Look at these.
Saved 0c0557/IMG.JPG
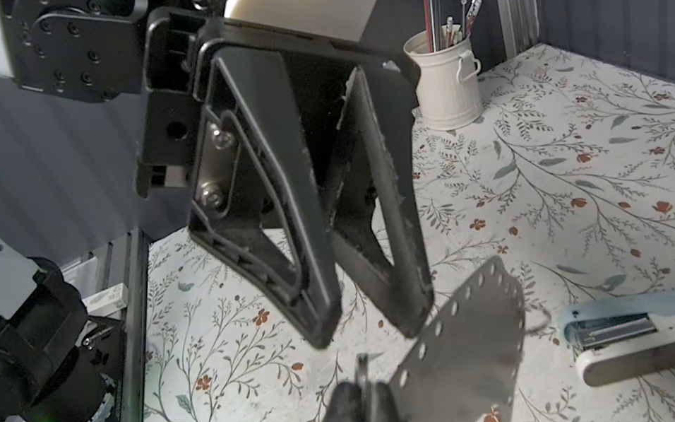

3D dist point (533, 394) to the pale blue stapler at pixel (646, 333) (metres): 0.091
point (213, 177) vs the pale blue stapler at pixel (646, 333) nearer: point (213, 177)
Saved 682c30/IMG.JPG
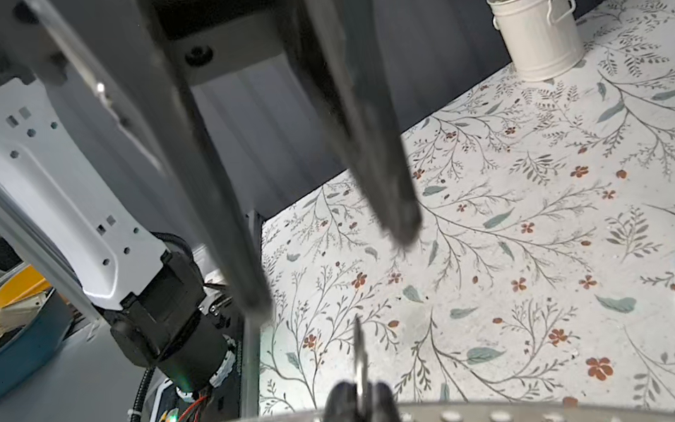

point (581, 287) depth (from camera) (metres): 0.372
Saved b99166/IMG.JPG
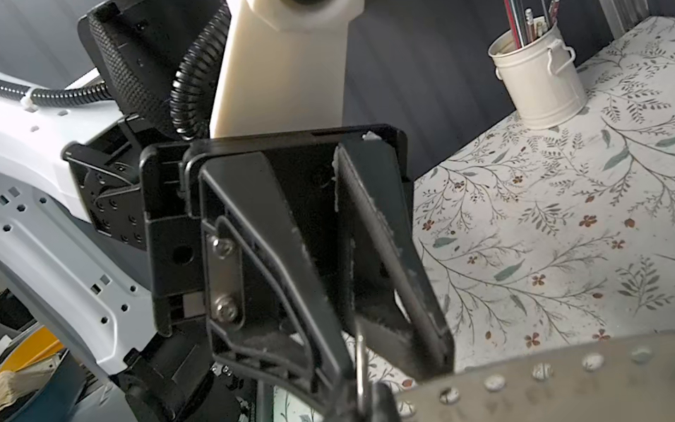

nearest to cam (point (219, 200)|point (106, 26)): point (219, 200)
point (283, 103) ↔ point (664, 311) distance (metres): 0.336
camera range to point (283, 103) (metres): 0.181
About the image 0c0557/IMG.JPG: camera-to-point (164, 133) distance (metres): 0.172
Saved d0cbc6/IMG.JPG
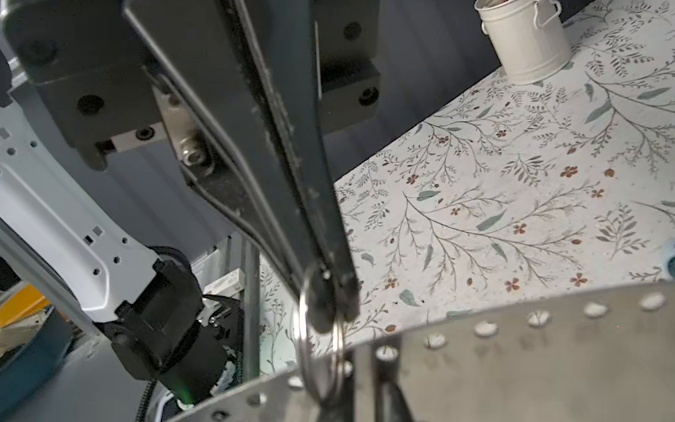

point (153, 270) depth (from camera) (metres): 0.481
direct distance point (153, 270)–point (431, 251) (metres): 0.276
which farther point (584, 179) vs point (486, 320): point (584, 179)
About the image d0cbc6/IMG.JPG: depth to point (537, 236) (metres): 0.433
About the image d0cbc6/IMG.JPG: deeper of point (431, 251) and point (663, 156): point (431, 251)
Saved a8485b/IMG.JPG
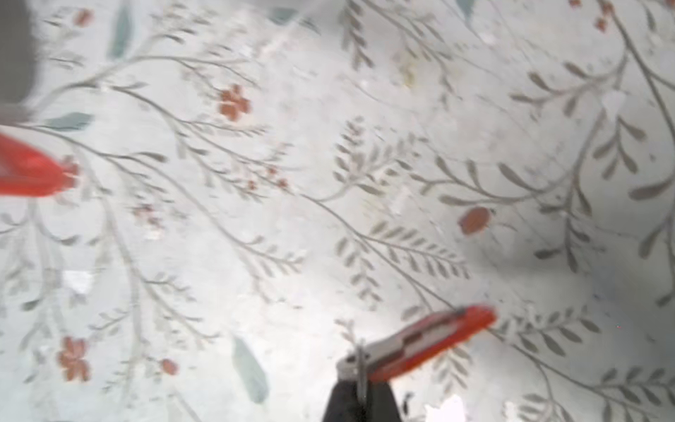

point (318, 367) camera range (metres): 0.180
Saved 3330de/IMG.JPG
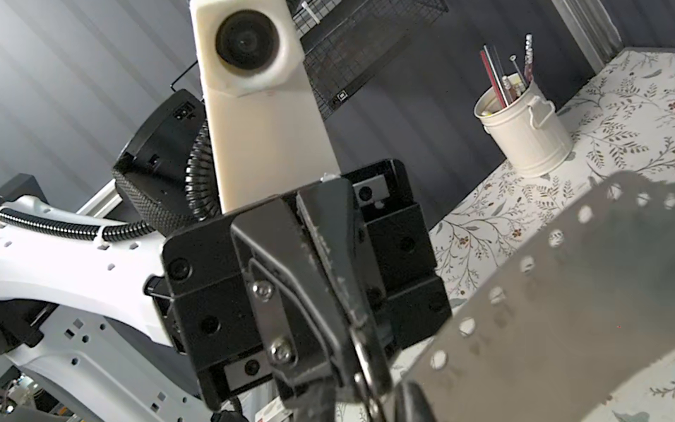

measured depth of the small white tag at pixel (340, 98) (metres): 0.617
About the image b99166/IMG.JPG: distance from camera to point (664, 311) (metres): 0.355
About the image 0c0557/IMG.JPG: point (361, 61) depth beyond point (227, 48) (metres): 0.022
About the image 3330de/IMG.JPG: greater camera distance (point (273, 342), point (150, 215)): point (150, 215)
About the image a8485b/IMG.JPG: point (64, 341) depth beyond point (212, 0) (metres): 0.029
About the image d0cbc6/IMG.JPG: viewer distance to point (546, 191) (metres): 0.465
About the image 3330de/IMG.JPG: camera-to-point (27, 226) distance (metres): 0.394
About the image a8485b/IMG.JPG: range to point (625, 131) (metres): 0.140
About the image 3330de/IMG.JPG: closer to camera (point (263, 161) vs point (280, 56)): point (280, 56)
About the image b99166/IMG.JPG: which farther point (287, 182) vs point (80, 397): point (80, 397)
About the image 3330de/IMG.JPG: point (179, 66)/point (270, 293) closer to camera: point (270, 293)
